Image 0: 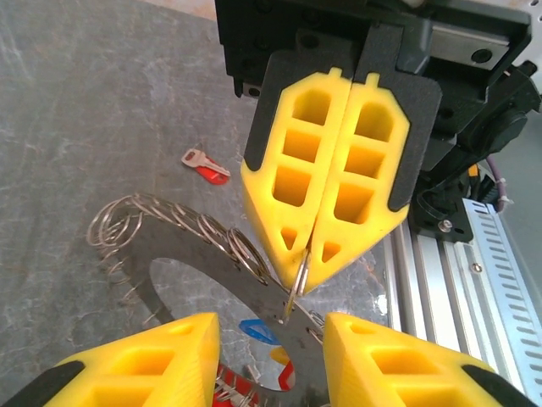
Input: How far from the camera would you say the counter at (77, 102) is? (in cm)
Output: 37.0
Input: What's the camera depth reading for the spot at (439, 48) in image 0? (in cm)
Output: 11.2
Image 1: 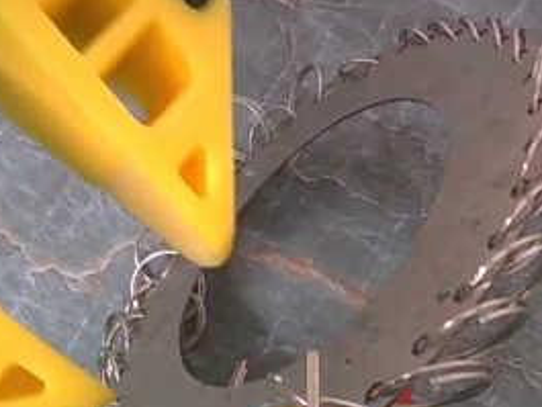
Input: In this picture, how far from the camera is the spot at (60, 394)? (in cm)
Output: 10.0
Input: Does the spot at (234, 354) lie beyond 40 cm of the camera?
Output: nope
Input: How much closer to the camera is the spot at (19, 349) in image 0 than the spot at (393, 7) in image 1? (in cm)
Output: 6.1
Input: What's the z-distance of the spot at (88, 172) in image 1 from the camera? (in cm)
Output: 12.3
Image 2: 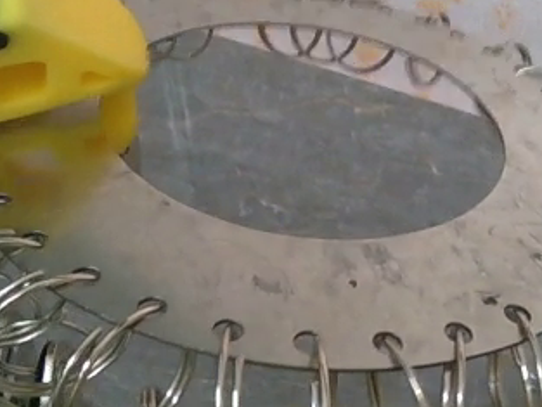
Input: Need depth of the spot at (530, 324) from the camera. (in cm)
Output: 10.1
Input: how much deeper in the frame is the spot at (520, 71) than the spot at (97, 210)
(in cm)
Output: 6.1
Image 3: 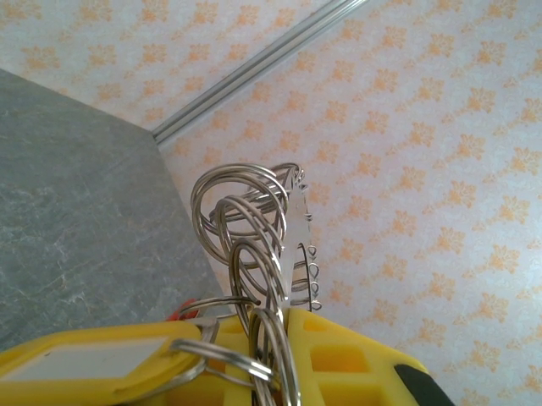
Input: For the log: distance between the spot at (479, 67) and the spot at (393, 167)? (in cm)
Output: 25.4
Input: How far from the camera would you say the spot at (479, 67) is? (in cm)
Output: 65.7
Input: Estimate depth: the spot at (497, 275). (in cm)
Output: 62.6
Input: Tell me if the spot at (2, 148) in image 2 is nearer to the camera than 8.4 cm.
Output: nope
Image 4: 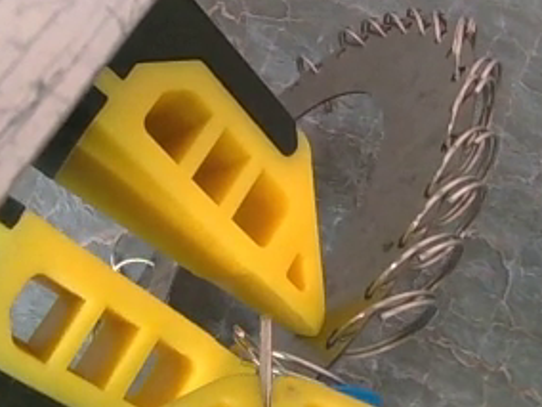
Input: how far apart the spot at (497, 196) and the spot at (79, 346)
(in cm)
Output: 17.4
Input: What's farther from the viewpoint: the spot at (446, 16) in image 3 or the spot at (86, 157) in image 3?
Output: spot at (446, 16) in image 3
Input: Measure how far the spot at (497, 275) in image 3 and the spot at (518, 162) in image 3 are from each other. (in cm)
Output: 21.9
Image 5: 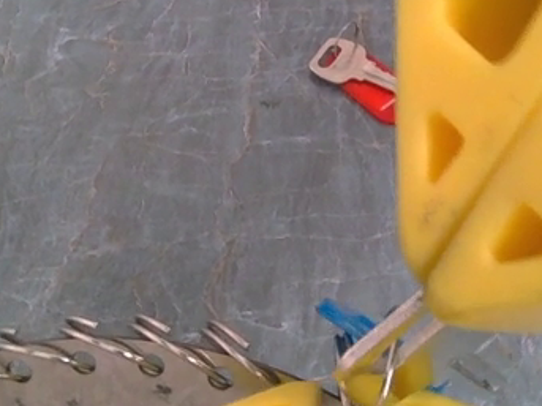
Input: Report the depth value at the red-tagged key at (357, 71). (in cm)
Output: 26.4
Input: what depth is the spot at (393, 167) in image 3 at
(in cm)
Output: 69.7
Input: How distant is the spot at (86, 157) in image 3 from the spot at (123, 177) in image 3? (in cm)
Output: 7.8
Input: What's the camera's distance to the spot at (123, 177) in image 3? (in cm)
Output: 62.6
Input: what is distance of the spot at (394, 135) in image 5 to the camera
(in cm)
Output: 25.1
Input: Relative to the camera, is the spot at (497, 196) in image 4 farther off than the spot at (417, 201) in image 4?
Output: yep
